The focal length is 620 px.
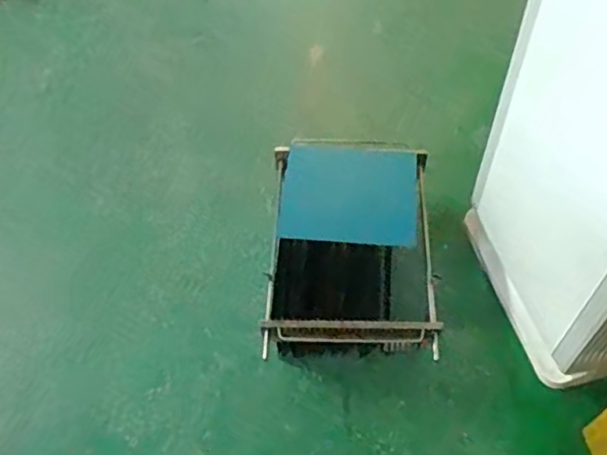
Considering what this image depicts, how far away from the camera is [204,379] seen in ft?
5.231

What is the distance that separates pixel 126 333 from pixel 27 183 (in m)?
0.666

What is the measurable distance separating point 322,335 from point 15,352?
84.0 centimetres

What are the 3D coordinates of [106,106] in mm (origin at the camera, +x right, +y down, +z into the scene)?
(-674, -413, 2232)

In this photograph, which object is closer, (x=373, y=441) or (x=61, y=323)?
(x=373, y=441)

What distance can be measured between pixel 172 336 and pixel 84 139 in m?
0.833

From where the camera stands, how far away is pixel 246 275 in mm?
1760

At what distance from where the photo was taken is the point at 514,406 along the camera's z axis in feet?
5.226

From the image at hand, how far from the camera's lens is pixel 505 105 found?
1.452 metres

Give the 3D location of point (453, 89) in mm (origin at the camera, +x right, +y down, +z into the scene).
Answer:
(525, -476, 2140)

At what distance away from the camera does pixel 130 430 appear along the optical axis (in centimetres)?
154.3

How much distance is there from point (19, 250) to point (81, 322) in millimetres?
327

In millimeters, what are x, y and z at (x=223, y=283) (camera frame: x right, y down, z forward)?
(-221, 161, 1770)

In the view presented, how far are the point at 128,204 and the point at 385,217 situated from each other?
33.05 inches

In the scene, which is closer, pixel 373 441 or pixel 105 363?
pixel 373 441

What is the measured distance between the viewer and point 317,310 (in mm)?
1561

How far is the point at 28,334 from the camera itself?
5.678 feet

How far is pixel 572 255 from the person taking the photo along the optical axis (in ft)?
4.585

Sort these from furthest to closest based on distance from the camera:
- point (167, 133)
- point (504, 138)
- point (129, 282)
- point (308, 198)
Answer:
point (167, 133), point (129, 282), point (308, 198), point (504, 138)

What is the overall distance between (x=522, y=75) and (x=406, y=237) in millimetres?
485

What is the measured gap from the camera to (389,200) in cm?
166.7

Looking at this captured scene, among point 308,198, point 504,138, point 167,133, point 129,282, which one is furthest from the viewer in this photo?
point 167,133
